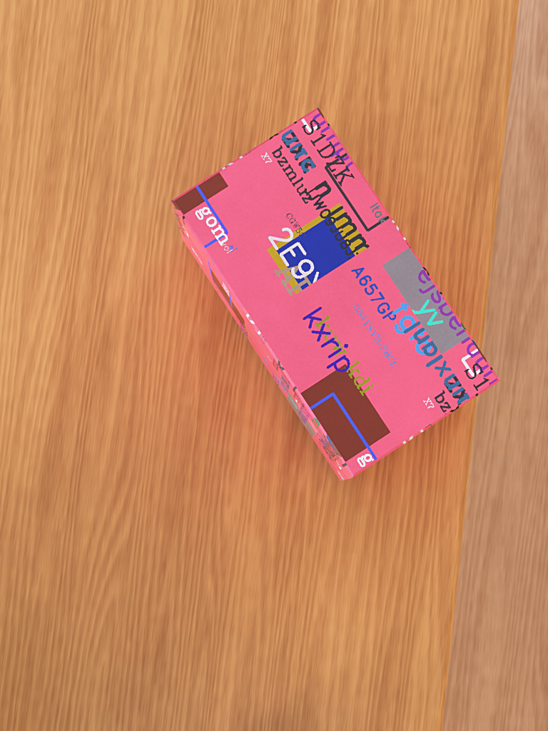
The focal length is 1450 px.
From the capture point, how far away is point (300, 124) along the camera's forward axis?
20.22 inches

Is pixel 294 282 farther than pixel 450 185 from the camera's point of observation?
No

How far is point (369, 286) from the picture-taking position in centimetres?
50.8

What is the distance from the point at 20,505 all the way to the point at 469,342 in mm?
194

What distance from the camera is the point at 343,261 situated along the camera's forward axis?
0.509m

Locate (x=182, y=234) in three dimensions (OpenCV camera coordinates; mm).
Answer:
(-36, -51, 570)

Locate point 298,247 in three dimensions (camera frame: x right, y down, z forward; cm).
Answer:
(0.9, -4.1, 50.9)

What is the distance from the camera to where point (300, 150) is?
0.513 metres

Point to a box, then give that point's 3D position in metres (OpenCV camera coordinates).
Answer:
[331,295], at (0.020, -0.025, 0.508)

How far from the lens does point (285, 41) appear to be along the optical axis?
1.959 feet

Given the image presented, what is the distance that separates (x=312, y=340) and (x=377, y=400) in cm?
3.1

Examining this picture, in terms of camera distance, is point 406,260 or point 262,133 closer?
point 406,260

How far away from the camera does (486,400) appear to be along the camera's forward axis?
58.15 inches

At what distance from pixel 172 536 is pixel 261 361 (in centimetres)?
7.8

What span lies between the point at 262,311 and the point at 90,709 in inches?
7.08

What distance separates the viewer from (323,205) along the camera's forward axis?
0.511 metres

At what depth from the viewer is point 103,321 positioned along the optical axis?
0.585 meters
